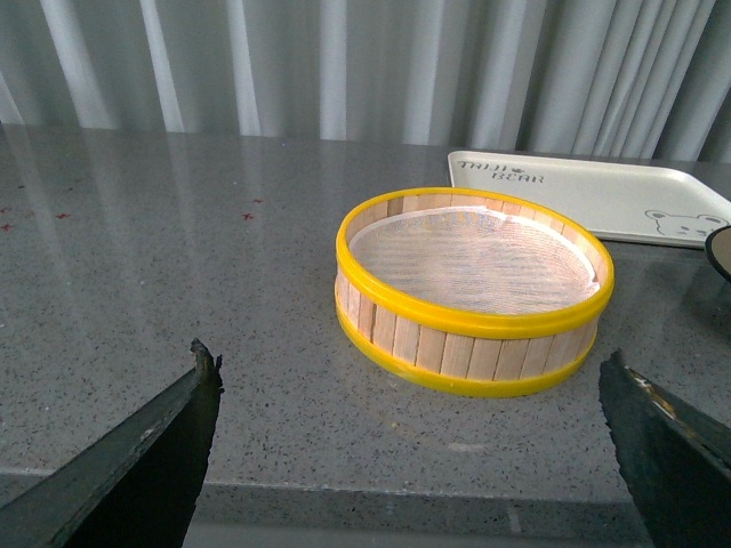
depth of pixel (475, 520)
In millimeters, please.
Approximately 247 millimeters.

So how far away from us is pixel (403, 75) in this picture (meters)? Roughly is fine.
Approximately 0.76 meters.

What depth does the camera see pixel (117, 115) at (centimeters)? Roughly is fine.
I'd say 84 centimeters.

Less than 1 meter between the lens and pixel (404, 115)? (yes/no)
yes

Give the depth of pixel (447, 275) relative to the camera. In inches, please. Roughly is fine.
It's about 15 inches away.

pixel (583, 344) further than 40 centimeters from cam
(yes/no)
no

